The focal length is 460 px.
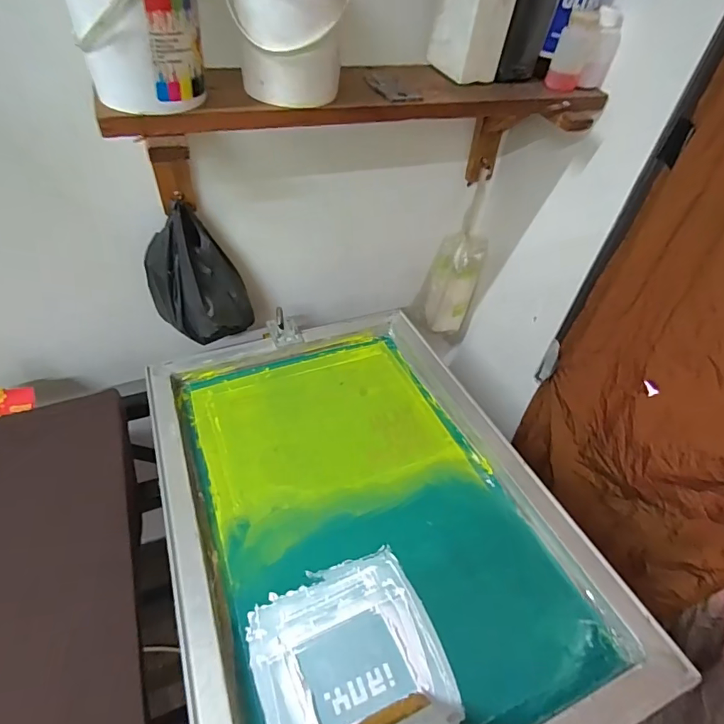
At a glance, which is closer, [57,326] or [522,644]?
[522,644]

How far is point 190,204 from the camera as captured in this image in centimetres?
70.1

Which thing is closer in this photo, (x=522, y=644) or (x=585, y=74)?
(x=522, y=644)

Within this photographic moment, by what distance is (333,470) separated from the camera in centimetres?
64.7

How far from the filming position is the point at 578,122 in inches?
24.70

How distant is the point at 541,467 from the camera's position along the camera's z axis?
0.936m

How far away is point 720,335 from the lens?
0.589m

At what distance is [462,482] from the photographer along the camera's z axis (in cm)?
63.4

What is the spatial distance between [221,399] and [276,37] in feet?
1.616

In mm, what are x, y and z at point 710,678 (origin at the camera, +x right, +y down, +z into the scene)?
(492, 447, 647)

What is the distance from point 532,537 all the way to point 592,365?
1.145 ft

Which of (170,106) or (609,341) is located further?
(609,341)

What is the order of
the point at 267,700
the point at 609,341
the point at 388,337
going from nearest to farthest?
the point at 267,700, the point at 609,341, the point at 388,337

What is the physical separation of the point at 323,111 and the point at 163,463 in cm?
48.3

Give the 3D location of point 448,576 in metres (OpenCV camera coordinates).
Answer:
(0.103, 0.255, 0.545)

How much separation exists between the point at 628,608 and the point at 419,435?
32.3 cm

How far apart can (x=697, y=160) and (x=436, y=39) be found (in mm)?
373

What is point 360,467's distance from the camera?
2.135 feet

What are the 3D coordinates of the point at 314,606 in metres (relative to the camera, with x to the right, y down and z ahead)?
(-0.053, 0.273, 0.511)

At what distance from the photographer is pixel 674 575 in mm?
703

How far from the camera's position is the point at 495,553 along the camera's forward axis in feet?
1.858

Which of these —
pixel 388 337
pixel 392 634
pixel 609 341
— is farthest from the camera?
pixel 388 337
